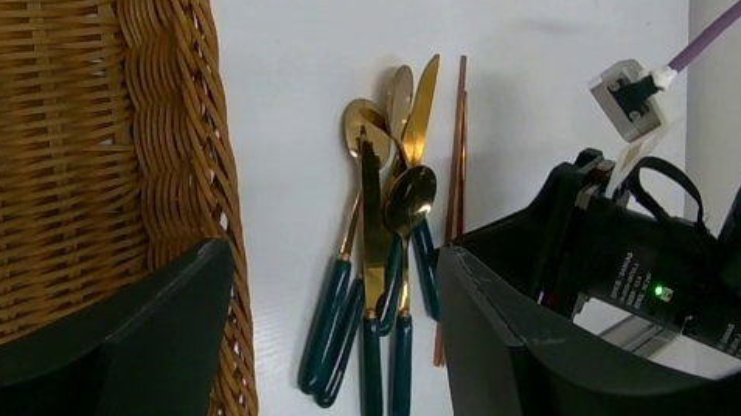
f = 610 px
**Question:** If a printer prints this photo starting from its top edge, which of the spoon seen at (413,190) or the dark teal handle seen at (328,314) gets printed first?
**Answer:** The spoon

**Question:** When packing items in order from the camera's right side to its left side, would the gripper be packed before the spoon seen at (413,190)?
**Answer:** No

